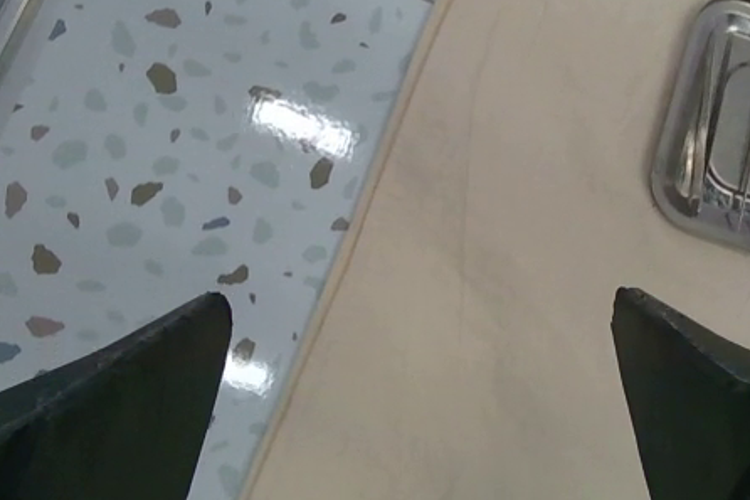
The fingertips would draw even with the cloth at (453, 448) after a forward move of 7 cm.
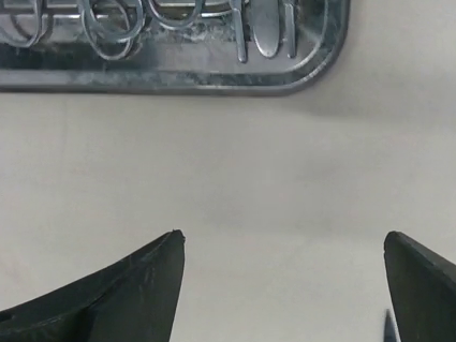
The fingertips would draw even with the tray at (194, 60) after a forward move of 10 cm.
